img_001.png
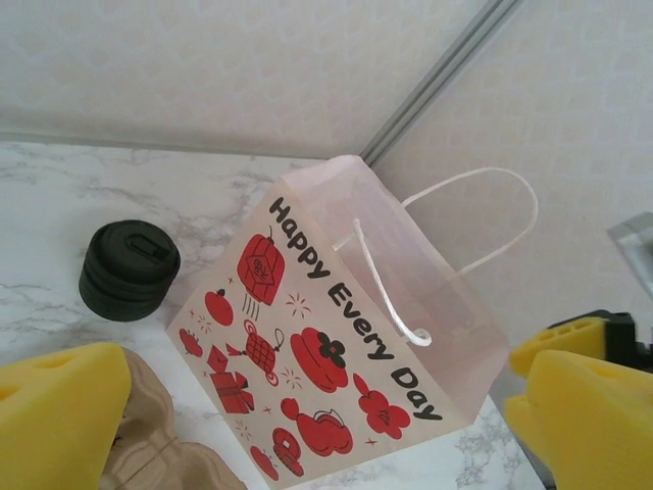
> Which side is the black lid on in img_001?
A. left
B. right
A. left
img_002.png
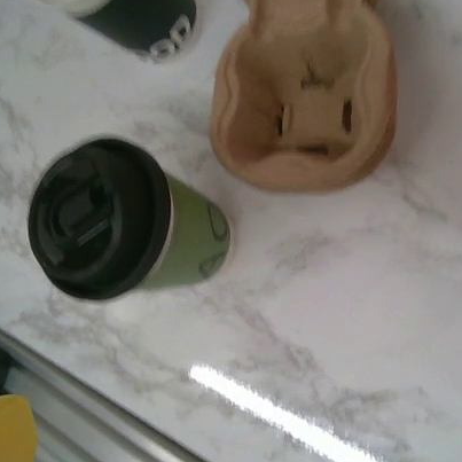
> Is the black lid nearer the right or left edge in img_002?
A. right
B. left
B. left
